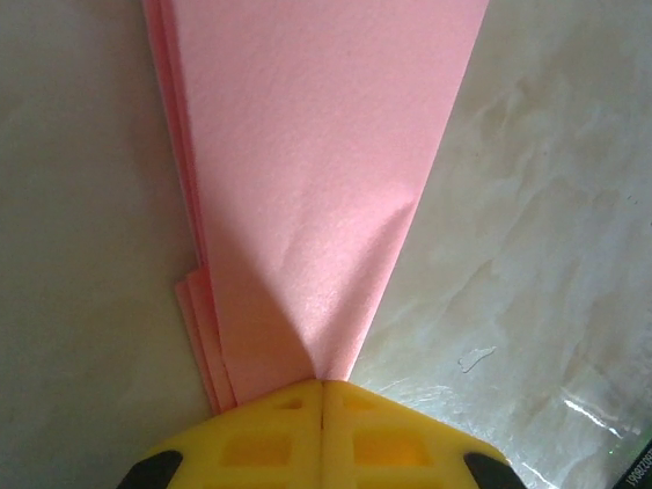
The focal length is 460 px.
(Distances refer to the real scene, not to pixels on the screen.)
spatial distance pixel (511, 118) to pixel (319, 421) = 7.8cm
spatial distance pixel (480, 274) to pixel (272, 290) = 6.4cm
spatial distance pixel (383, 349) to pixel (577, 52) = 8.6cm
depth reading for pixel (591, 246) = 15.5cm
pixel (511, 118) vs pixel (272, 290) farther = pixel (511, 118)
camera range to pixel (577, 52) = 11.2cm
camera depth of pixel (480, 274) = 11.8cm
